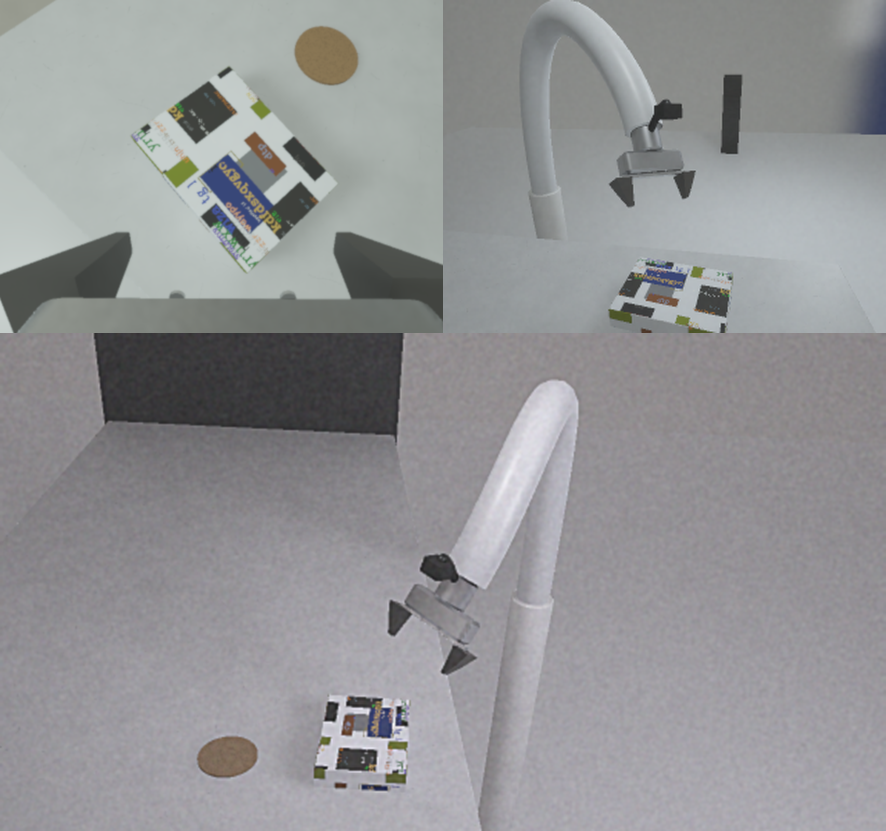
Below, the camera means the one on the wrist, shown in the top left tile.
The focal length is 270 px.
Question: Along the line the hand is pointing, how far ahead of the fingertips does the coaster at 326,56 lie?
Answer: 0.269 meters

